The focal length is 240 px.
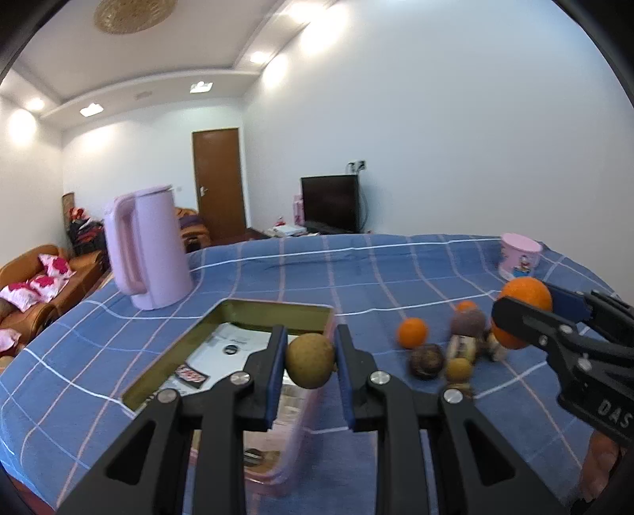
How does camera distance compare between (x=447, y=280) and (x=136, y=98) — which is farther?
(x=136, y=98)

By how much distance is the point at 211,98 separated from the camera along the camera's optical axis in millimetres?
3320

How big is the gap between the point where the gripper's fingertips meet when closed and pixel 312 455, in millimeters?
107

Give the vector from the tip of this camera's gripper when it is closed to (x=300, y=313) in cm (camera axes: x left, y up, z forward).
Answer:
(1.2, -1.5, 15.3)

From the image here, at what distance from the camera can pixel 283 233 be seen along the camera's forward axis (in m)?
2.243

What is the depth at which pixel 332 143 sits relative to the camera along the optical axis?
1903 mm

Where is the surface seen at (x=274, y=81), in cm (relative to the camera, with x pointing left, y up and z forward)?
(47.8, 250.8, 246.0)

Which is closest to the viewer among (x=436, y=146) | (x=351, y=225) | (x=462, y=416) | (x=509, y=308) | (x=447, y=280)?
(x=462, y=416)

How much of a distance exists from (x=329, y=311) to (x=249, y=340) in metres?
0.108

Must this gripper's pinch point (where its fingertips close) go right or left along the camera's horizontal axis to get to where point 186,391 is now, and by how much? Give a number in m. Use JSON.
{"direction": "left", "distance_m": 0.124}

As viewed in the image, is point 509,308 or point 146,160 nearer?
point 509,308

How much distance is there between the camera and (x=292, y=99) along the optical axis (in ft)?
7.279

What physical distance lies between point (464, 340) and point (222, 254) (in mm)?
464

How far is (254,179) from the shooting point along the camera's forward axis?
3785 mm

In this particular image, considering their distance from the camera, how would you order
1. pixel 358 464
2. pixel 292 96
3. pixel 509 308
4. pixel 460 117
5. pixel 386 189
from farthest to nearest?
pixel 292 96, pixel 386 189, pixel 460 117, pixel 358 464, pixel 509 308

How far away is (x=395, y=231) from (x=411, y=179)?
0.383 meters

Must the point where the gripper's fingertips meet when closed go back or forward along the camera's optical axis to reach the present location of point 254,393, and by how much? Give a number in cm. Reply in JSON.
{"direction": "back", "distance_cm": 5.8}

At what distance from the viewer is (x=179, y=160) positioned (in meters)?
3.407

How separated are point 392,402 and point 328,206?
1954 millimetres

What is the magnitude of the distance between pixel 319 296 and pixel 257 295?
0.106 m

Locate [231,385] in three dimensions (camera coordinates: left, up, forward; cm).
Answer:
(2.6, -3.8, 7.2)

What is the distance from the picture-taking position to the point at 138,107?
2.679 metres

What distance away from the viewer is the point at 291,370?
0.099 meters

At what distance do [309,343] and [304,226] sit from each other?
7.470 ft

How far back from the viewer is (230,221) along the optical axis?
13.876ft

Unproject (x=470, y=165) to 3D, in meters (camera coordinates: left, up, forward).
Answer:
(-0.838, 0.550, 0.975)

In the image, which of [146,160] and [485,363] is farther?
[146,160]
